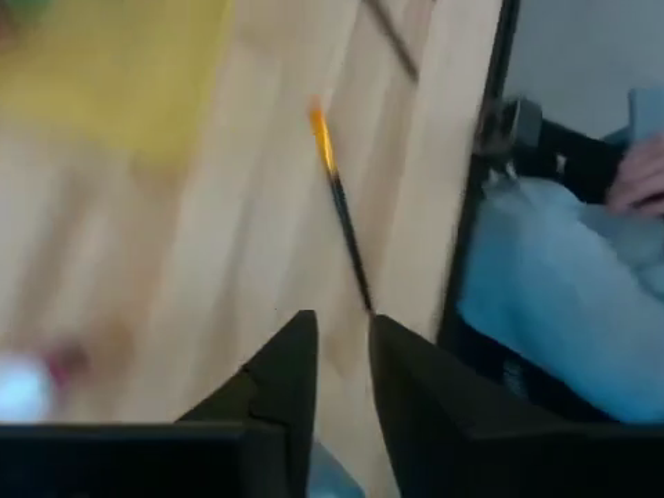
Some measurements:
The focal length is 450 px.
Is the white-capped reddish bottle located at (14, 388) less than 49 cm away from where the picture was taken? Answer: Yes.
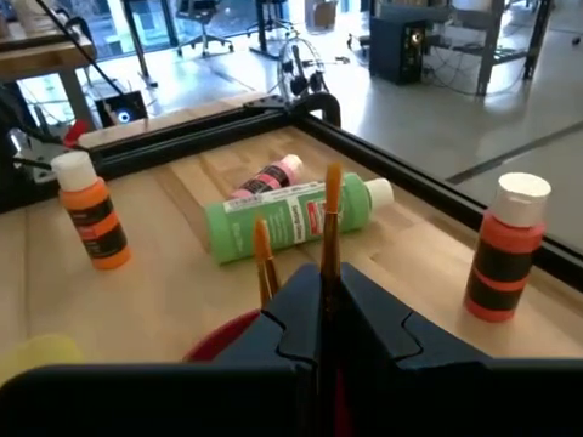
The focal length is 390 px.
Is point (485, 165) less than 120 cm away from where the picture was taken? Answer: No.
